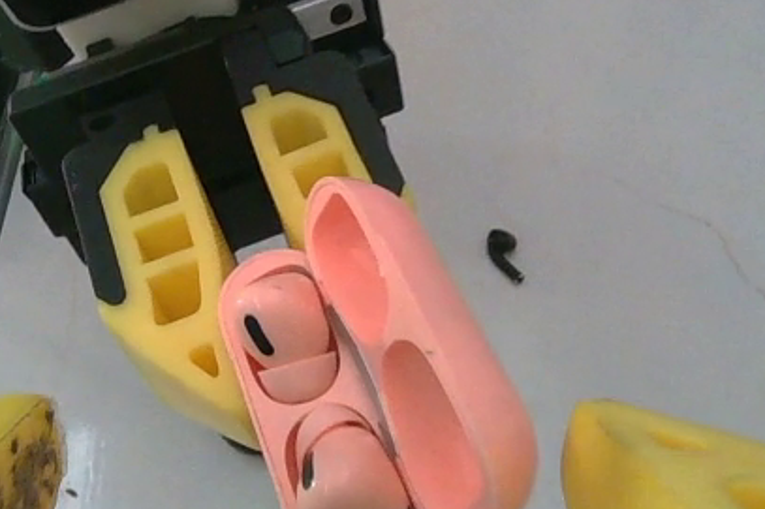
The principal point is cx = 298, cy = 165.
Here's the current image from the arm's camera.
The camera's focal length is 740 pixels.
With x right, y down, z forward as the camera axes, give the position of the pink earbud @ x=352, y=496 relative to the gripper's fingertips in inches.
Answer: (0.2, 0.5, 0.4)
